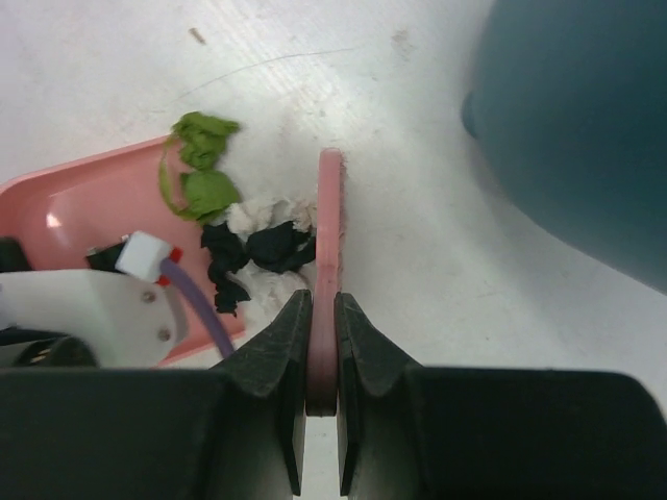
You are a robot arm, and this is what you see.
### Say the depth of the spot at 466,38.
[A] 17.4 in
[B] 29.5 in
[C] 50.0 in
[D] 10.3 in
D

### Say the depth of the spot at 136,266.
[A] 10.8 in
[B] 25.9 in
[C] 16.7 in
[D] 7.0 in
D

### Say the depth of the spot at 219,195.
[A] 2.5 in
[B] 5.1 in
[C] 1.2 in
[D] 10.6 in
D

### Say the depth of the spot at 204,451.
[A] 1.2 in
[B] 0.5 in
A

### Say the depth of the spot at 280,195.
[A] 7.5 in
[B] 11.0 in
B

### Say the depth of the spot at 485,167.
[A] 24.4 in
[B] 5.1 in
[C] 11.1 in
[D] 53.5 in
C

